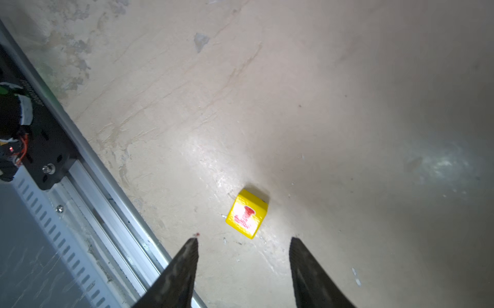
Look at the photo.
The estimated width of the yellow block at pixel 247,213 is 1.1 inches.
